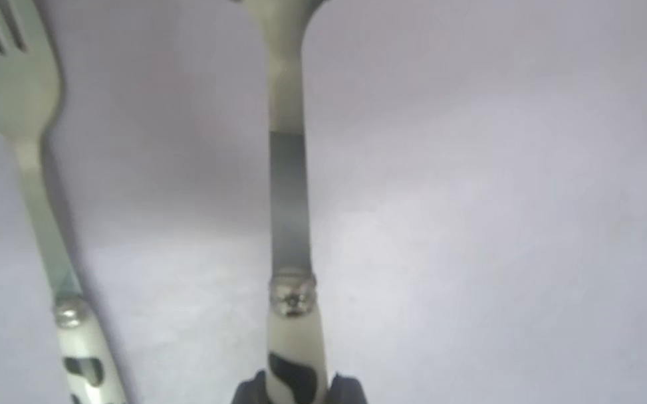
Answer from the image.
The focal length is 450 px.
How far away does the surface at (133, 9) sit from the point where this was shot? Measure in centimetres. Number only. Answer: 9.9
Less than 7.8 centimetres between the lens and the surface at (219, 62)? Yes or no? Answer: No.
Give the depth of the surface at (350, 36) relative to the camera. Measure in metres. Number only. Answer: 0.110
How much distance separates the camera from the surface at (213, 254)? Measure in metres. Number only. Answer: 0.124
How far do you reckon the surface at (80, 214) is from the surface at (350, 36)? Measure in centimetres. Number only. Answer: 8.2
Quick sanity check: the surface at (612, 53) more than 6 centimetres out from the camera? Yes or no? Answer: Yes.
